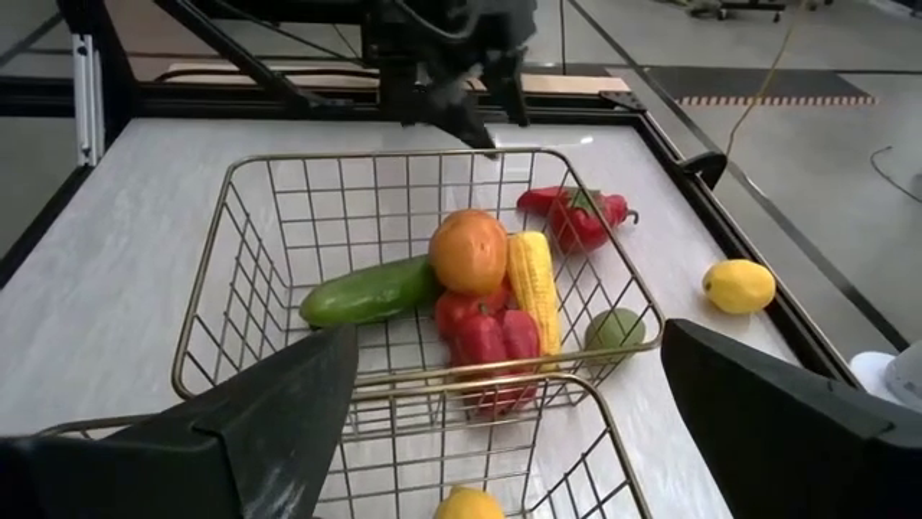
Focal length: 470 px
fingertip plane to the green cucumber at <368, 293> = 0.26 m
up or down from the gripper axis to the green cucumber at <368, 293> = down
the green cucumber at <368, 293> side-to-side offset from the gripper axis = 0.09 m to the left
